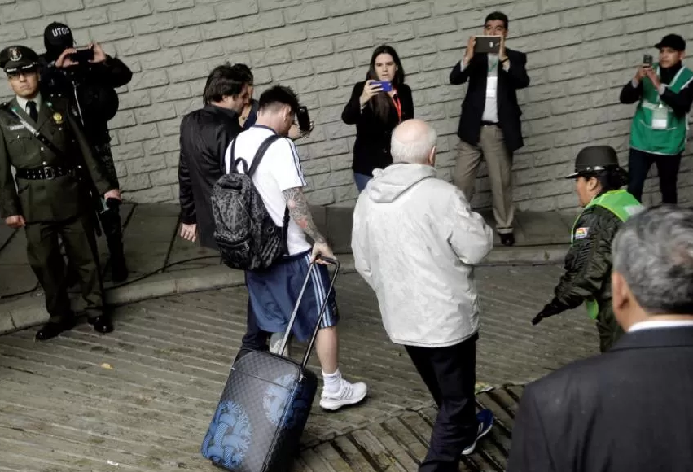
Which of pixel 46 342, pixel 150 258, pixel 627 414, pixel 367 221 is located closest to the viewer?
pixel 627 414

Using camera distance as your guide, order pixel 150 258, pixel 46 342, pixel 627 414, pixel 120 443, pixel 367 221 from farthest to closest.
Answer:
pixel 150 258 > pixel 46 342 > pixel 120 443 > pixel 367 221 > pixel 627 414

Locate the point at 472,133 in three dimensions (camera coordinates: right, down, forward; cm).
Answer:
(104, -85, 702)

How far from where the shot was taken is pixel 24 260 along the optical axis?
6809 mm

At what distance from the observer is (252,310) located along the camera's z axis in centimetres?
501

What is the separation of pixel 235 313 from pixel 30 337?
1.42m

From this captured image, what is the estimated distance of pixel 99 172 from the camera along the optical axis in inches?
221

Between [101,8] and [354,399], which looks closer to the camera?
[354,399]

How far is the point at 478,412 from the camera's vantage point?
4683mm

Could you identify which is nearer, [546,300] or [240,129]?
[240,129]

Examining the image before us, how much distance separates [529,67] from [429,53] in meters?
0.94

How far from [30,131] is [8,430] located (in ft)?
6.11

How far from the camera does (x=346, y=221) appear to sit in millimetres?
7809

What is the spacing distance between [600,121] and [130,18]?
439cm

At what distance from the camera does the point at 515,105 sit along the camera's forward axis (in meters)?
6.95

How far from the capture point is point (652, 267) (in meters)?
2.10

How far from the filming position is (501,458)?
4.42 m

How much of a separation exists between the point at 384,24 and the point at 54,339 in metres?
3.88

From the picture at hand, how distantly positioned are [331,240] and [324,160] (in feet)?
3.01

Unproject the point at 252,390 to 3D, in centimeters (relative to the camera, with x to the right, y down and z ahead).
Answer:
(-46, 76, 417)

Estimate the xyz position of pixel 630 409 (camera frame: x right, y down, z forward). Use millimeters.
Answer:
(685, 419, 2043)

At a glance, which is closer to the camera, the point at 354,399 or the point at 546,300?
the point at 354,399

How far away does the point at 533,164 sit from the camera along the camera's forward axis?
8.09 metres
